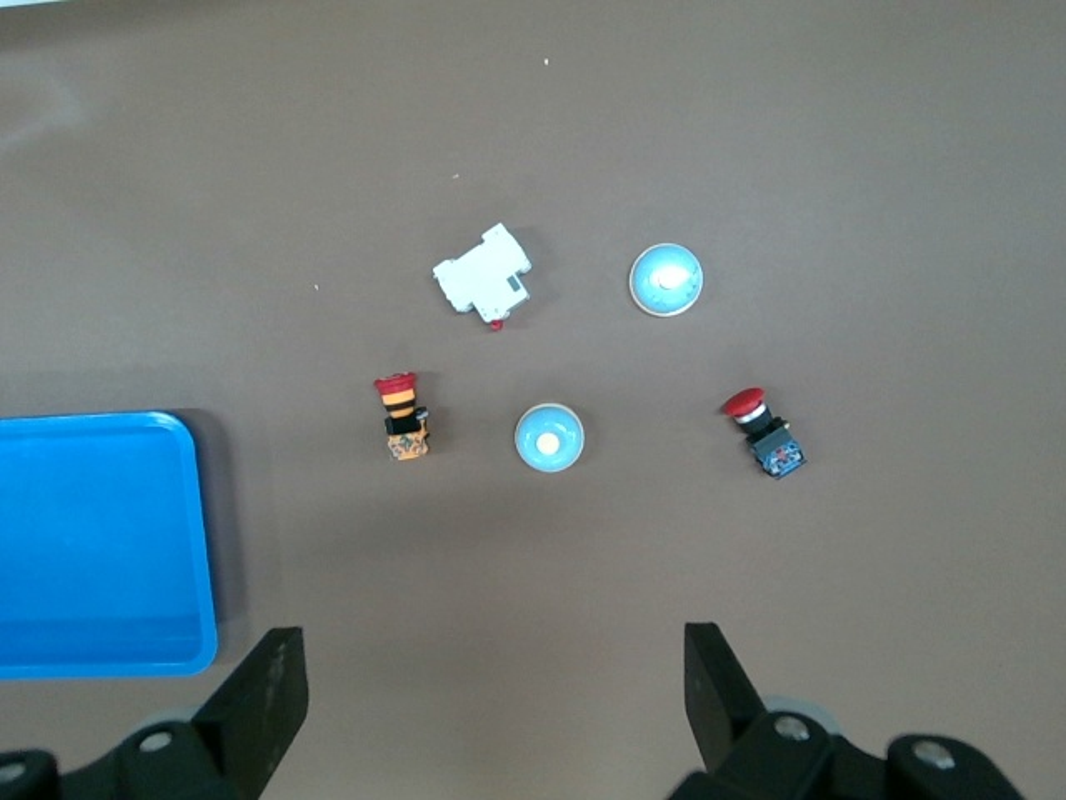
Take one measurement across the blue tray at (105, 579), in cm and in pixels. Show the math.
True size: about 26.4 cm
Edge pixels: (104, 416), (108, 676)
Size in the image = sqrt((108 - 104)^2 + (676 - 416)^2) = 260 px
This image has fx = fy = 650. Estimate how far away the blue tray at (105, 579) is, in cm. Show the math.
Depth = focal length * true size / size in the image = 650 * 26.4 / 260 = 66.0 cm
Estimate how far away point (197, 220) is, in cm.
61.2
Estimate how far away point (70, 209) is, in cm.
62.0
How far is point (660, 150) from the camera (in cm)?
57.3
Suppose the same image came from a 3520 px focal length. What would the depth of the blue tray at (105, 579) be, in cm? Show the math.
Depth = focal length * true size / size in the image = 3520 * 26.4 / 260 = 357.4 cm
